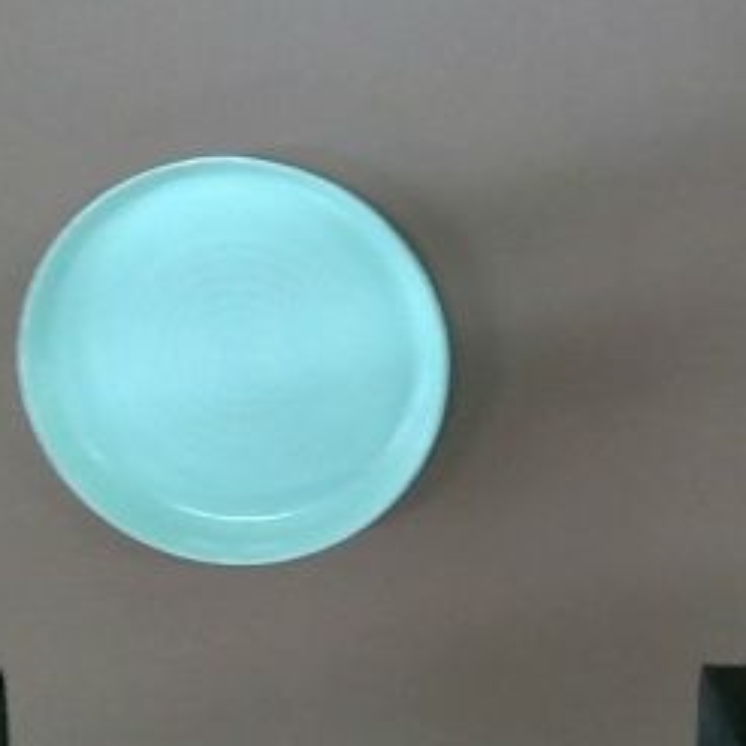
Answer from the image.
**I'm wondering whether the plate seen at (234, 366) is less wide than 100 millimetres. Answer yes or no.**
No.

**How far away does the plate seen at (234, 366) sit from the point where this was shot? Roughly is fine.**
20 inches.

